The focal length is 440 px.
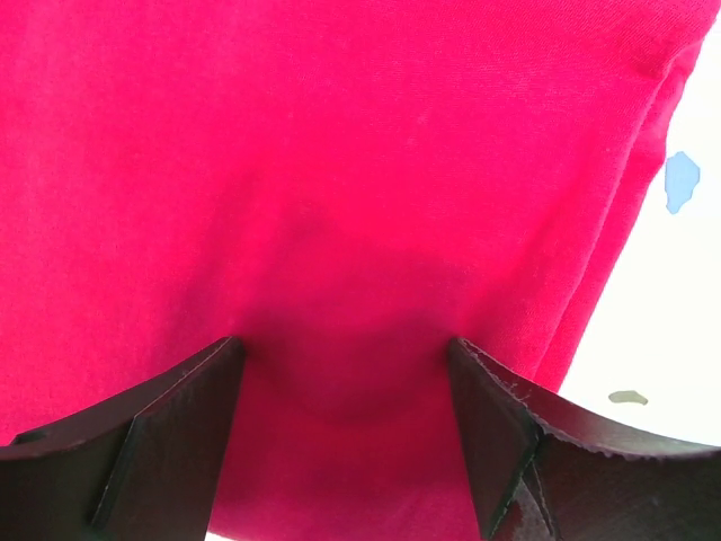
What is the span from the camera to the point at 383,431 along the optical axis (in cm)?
15.1

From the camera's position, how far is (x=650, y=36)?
133mm

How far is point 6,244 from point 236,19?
0.104 metres

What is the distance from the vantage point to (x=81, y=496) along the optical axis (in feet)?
0.208

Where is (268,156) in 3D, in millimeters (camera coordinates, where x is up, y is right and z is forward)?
(38, -32, 139)

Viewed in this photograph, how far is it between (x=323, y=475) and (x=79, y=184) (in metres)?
0.126

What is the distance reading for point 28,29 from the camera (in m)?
0.136

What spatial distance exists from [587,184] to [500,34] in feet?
0.178

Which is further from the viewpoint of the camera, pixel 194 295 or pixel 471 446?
pixel 194 295

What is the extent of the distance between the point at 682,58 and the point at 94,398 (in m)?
0.222

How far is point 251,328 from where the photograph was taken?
5.78 inches

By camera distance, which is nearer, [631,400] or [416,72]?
[416,72]

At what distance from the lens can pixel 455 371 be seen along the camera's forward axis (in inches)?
5.31

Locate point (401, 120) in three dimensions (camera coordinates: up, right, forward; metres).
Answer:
(0.048, 0.011, 0.137)

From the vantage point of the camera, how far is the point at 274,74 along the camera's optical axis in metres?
0.136

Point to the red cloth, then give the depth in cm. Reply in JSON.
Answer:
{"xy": [338, 168], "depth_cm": 14.0}

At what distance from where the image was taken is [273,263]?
0.471 feet
